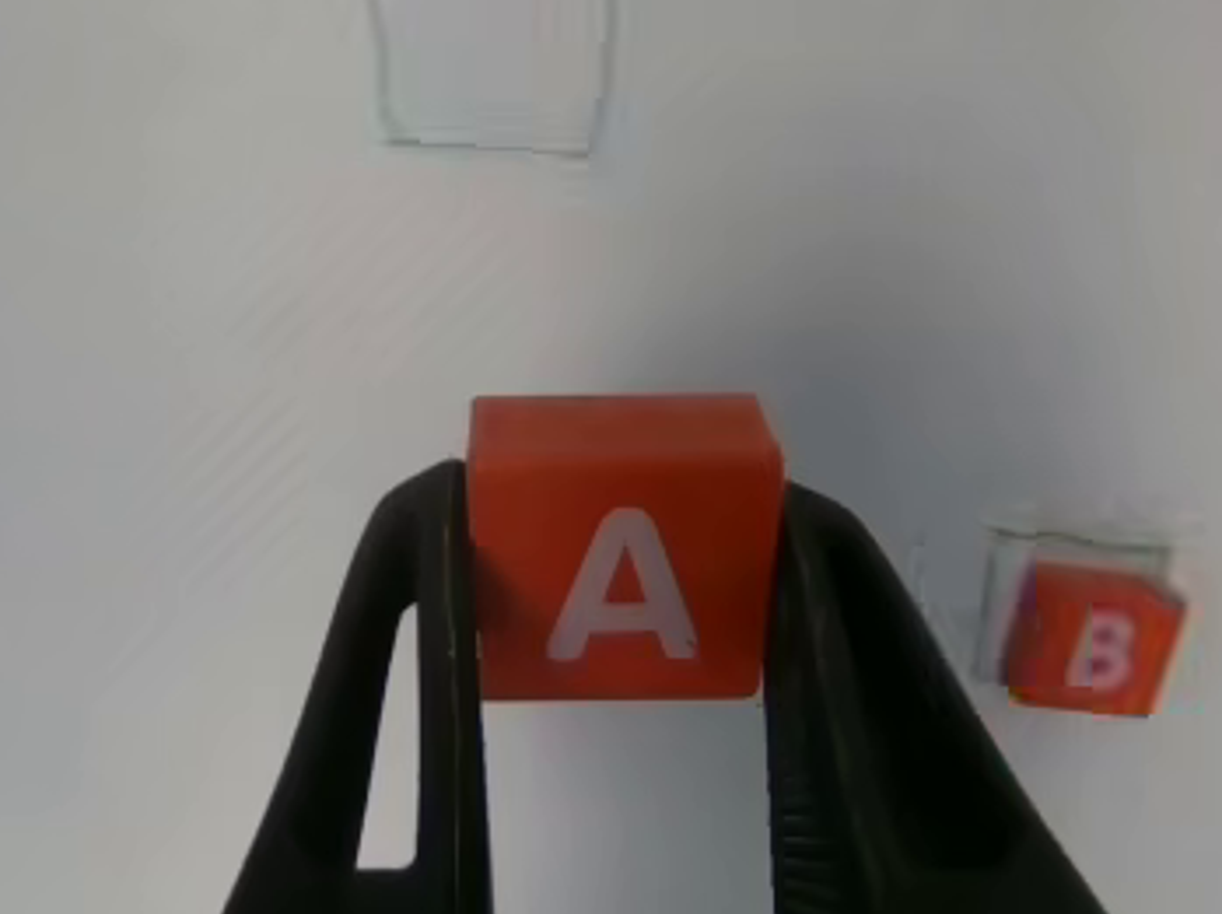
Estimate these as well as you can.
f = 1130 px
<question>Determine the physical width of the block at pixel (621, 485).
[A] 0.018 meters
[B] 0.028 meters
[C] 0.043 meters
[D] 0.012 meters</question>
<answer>B</answer>
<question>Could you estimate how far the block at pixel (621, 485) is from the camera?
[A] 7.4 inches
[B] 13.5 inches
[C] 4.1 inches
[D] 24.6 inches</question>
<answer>C</answer>
